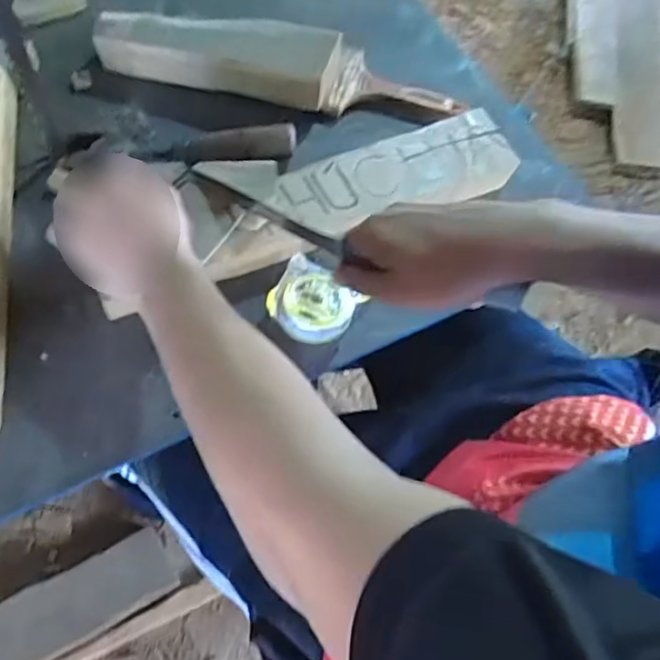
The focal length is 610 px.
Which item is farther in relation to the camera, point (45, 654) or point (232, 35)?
point (45, 654)

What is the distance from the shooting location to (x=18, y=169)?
1.791 ft

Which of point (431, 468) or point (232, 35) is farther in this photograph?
point (232, 35)

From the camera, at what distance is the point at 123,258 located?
0.473 meters

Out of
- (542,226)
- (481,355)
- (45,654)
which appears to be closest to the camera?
(542,226)

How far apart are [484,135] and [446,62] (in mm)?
134

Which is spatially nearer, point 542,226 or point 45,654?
point 542,226

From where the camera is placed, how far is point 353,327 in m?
0.549

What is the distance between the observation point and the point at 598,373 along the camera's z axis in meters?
0.573

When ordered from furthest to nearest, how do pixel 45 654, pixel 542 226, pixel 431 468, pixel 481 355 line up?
pixel 45 654 > pixel 481 355 > pixel 431 468 > pixel 542 226

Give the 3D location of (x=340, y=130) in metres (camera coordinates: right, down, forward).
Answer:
(0.003, -0.199, 0.643)

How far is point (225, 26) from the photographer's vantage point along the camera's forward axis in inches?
24.03

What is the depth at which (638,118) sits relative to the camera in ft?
5.774

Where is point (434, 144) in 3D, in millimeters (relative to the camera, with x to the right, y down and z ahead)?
(86, -167, 596)

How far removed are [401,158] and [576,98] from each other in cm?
134.8

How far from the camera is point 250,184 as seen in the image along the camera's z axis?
52.6 centimetres

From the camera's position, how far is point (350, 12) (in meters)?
0.704

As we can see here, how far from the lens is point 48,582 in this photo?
3.292 ft

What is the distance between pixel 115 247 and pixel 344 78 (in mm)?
310

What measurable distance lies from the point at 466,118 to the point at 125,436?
0.424 meters

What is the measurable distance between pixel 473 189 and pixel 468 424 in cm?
22.0

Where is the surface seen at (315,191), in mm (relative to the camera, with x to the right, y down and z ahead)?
(-19, -122, 560)

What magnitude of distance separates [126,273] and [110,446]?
0.467ft
